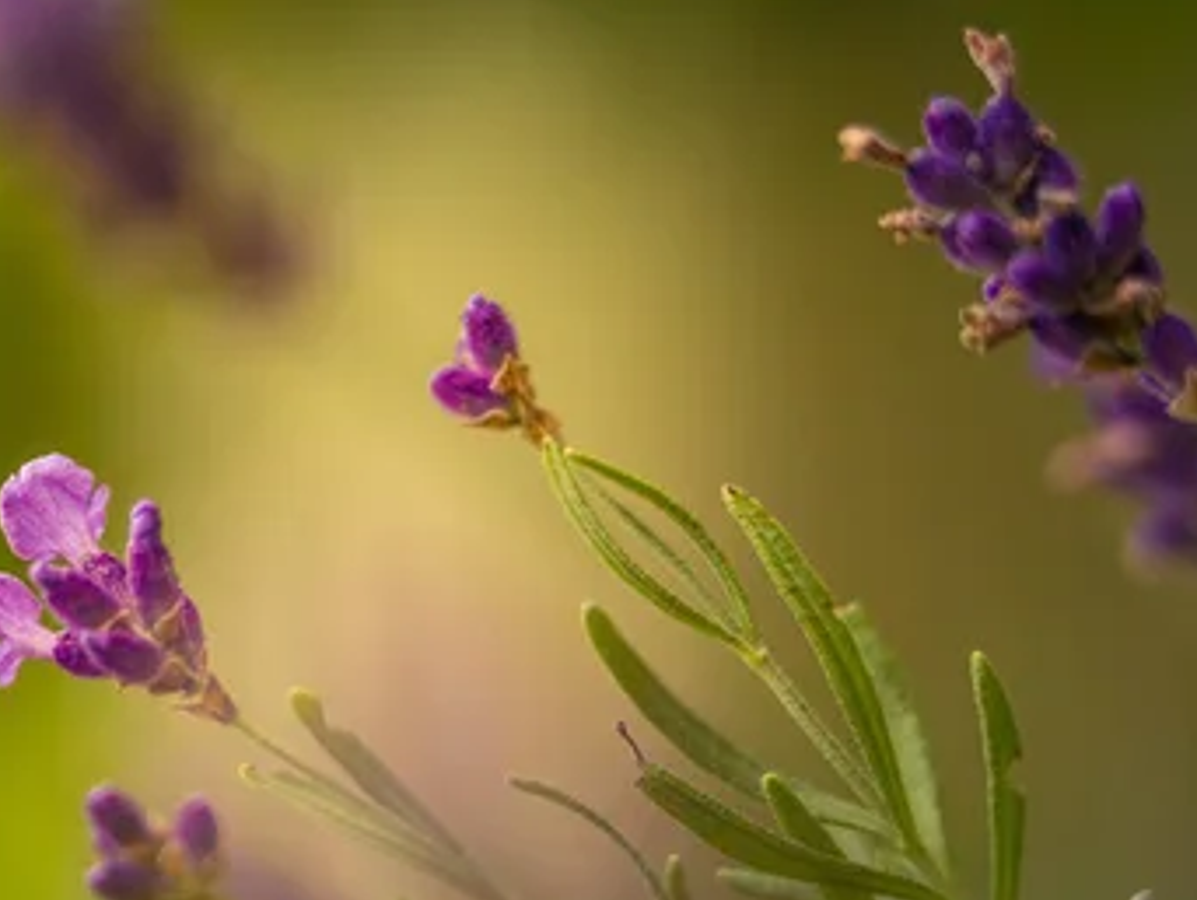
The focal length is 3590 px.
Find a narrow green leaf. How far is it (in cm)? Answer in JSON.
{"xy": [827, 649], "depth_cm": 29.0}
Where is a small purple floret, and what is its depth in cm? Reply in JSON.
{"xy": [89, 597], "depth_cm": 30.3}
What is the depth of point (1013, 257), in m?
0.290
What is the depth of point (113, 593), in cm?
30.4
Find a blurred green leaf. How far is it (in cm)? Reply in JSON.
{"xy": [771, 842], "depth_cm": 27.3}
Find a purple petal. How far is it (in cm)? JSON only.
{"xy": [152, 565], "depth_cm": 30.3}
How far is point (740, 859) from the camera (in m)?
0.278
